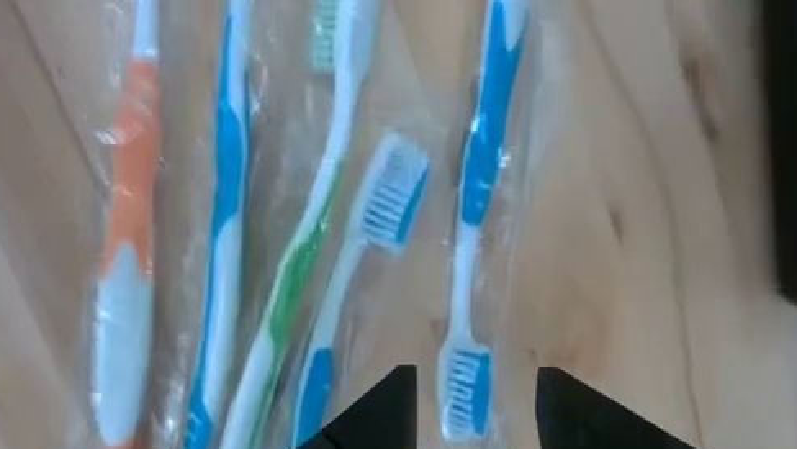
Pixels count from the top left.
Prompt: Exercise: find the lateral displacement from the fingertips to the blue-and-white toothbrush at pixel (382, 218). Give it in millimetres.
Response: 24 left

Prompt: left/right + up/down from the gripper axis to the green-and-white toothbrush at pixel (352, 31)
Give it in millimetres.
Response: 31 left, 72 up

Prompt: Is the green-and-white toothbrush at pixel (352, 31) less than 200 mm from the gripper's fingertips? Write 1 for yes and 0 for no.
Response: 1

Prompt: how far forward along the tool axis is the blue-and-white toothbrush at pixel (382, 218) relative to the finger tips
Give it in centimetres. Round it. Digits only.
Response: 5

